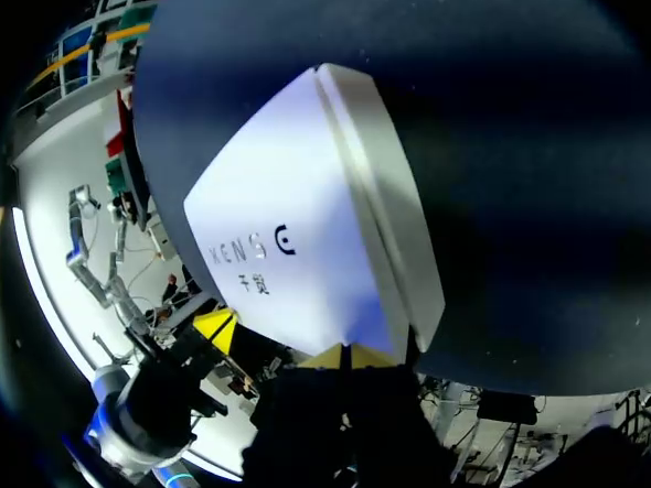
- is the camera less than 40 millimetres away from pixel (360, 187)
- No
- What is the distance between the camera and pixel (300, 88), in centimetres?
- Around 7.4 centimetres
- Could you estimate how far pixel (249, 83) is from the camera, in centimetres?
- Around 14.0 centimetres
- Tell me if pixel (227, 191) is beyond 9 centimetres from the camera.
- Yes
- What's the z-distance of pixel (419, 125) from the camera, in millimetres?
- Around 92 millimetres
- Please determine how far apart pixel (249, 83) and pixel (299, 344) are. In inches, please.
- Around 7.6 inches
